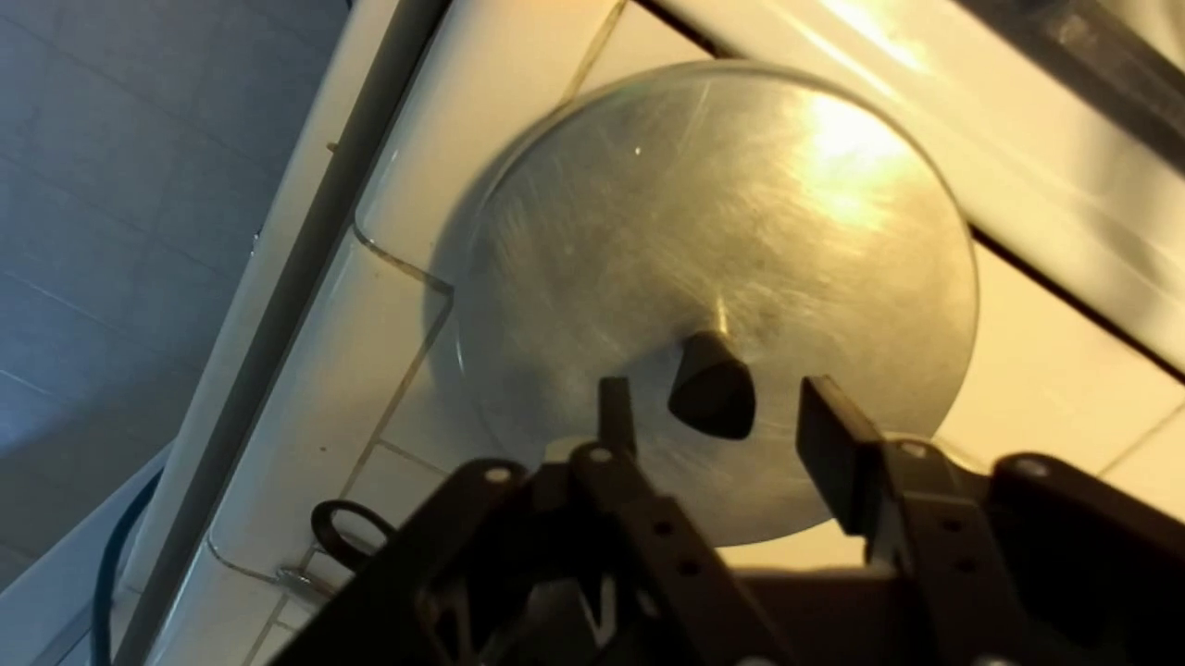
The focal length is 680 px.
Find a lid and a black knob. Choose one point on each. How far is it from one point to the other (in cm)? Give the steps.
Lid: at (741, 231), depth ≈ 18.5 cm
Black knob: at (712, 392), depth ≈ 17.0 cm
Difference across the image ≈ 4.4 cm
Depth difference = 18.5 - 17.0 = 1.5 cm
Straight-line distance = √(difference across the image² + depth difference²) = √(4.4² + 1.5²) = 4.6 cm
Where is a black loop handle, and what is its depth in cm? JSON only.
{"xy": [324, 530], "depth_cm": 22.1}
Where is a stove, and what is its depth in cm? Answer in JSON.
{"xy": [1036, 207], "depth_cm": 20.7}
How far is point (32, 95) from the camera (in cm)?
117.6
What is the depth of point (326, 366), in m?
0.240
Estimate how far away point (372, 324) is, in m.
0.231
